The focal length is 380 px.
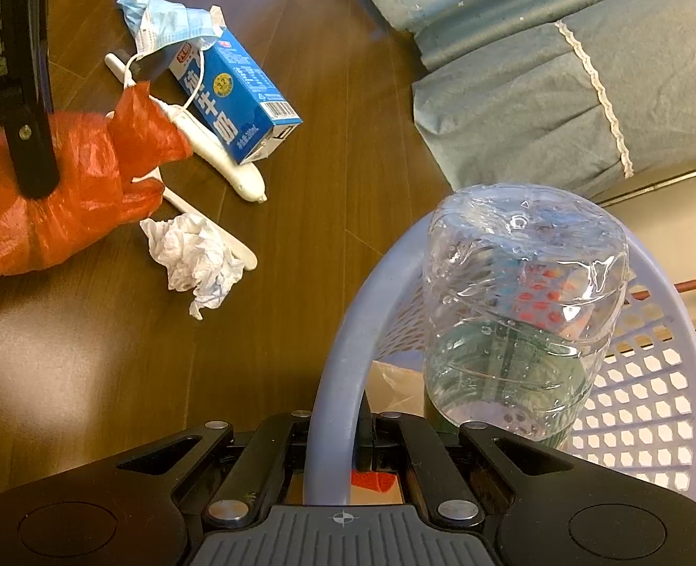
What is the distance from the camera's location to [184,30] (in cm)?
22.6

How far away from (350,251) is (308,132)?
148mm

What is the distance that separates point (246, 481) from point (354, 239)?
32.9 centimetres

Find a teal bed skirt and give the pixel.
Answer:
(578, 56)

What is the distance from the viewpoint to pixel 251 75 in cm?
25.4

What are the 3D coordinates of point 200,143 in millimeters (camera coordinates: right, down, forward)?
(-102, -103, 255)

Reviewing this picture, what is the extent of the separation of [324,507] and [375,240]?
37.2 cm

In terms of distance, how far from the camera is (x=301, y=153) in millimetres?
378

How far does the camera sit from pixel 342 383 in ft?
0.30

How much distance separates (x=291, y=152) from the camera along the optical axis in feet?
1.18

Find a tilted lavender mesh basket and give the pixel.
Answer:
[646, 390]

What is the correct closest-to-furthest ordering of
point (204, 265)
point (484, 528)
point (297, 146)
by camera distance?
point (484, 528)
point (204, 265)
point (297, 146)

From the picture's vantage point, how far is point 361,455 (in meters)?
0.09

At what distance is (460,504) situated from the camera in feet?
0.20

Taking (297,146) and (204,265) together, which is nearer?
(204,265)

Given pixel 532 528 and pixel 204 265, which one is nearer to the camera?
pixel 532 528

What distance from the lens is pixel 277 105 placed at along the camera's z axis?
0.26m

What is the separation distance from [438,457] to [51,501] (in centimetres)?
8.0

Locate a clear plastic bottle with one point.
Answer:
(522, 307)

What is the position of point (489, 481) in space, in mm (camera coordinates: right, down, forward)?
(32, 41, 72)
